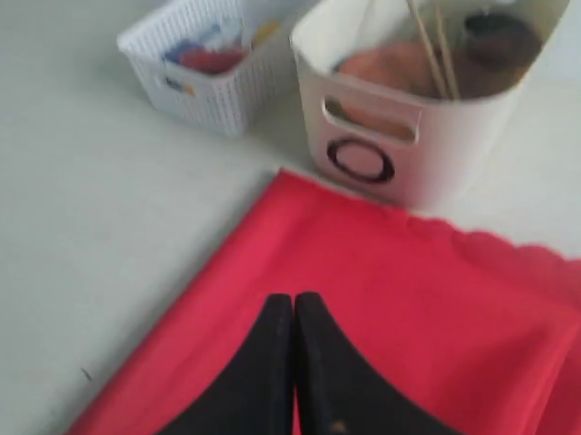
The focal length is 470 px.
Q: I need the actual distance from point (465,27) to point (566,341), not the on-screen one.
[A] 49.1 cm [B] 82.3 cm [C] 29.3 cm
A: [C] 29.3 cm
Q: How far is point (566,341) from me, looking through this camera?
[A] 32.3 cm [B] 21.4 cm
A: [A] 32.3 cm
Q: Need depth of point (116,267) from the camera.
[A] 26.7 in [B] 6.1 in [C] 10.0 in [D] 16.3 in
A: [D] 16.3 in
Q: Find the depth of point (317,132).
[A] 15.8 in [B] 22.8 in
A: [A] 15.8 in
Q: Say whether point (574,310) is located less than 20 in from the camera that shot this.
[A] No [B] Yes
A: [B] Yes
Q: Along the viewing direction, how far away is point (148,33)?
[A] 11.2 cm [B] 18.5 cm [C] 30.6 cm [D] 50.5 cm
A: [D] 50.5 cm
